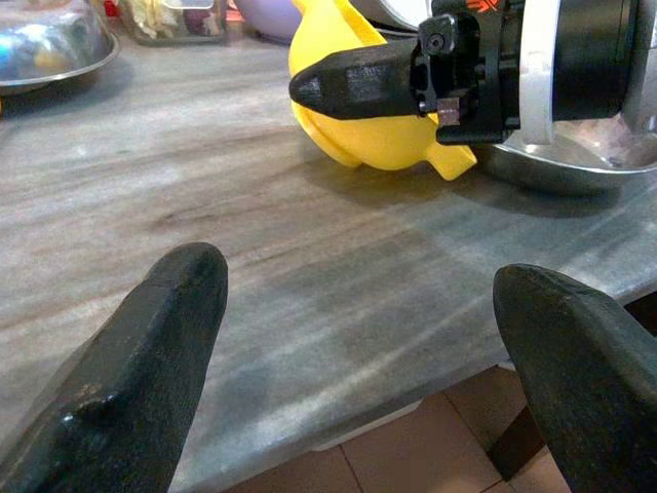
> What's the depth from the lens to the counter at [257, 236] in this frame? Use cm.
Roughly 20.3 centimetres.
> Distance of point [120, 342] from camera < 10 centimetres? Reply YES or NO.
YES
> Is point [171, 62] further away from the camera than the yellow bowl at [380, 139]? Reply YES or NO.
YES
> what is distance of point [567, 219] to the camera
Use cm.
About 24.4 centimetres from the camera.
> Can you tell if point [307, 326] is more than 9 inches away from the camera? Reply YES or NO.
NO
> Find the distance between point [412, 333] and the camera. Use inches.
Around 6.6 inches.
